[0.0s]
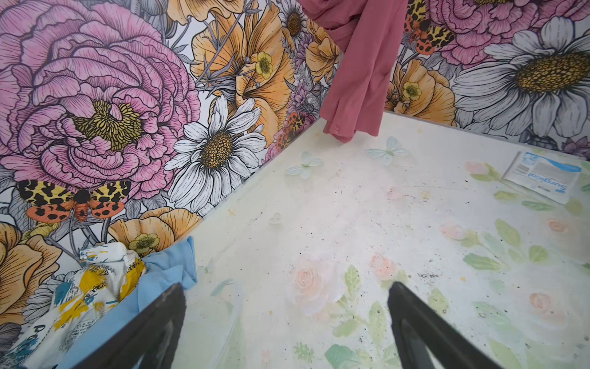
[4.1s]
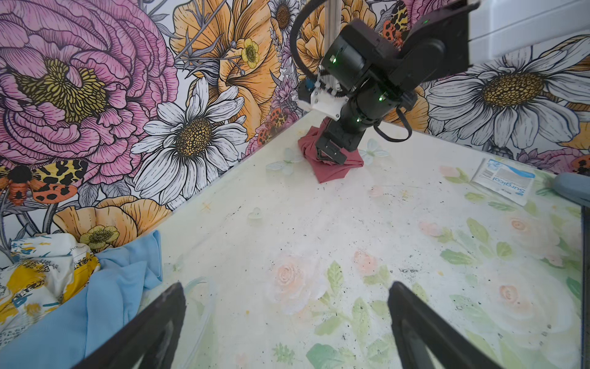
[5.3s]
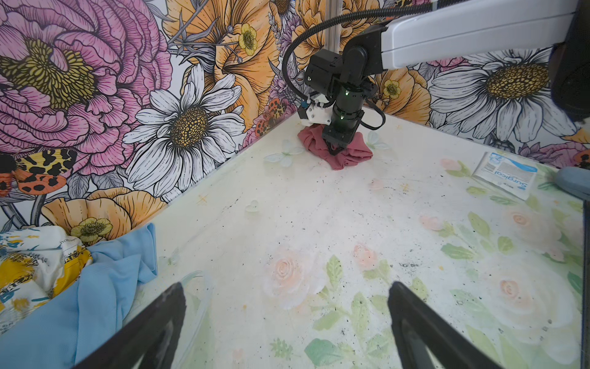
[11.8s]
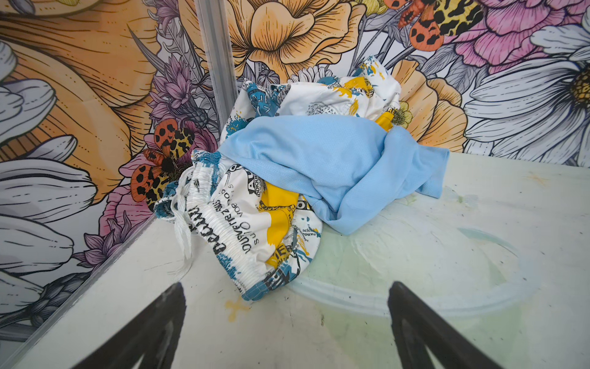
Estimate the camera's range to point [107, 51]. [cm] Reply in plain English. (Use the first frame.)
The range from the camera to point [107, 51] is 36.1 centimeters.
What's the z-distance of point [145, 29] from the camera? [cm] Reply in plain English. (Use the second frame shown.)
The distance from the camera to point [145, 29] is 38.0 centimeters.
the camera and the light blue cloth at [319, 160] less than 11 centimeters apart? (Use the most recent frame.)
no
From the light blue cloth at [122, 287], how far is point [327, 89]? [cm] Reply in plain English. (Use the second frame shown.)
The distance separating the light blue cloth at [122, 287] and point [327, 89] is roughly 49.0 centimeters.
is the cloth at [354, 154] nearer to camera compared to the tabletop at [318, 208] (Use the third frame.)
no
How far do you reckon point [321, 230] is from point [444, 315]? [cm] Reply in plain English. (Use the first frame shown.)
The straight-line distance between point [321, 230] and point [444, 315] is 24.7 centimeters.
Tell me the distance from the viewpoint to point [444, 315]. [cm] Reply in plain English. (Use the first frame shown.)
The depth of point [444, 315] is 33.5 centimeters.
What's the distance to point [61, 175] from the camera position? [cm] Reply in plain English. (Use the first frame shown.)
Point [61, 175] appears at a camera distance of 38.0 centimeters.
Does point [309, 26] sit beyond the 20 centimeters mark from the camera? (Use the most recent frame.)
yes
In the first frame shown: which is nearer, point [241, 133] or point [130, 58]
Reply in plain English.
Of point [241, 133] and point [130, 58], the one in front from the camera's view is point [130, 58].
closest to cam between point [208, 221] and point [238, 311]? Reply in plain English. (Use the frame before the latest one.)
Between point [208, 221] and point [238, 311], the one that comes first in depth is point [238, 311].
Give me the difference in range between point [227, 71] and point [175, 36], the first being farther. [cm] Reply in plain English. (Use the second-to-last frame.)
The depth gap between point [175, 36] and the farther point [227, 71] is 11.0 centimeters.
